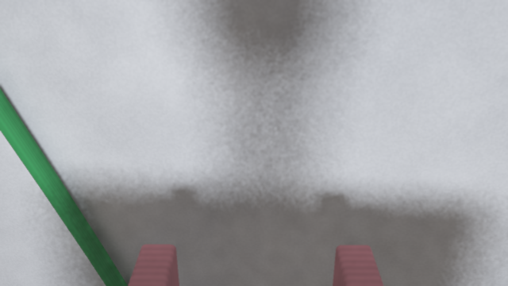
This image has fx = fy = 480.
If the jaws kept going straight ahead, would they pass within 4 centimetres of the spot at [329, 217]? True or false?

True

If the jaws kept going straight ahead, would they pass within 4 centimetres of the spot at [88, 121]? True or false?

False

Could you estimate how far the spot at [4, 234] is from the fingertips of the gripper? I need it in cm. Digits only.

11.3

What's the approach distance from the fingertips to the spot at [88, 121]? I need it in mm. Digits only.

42

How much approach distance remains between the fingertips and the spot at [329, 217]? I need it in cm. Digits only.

3.8

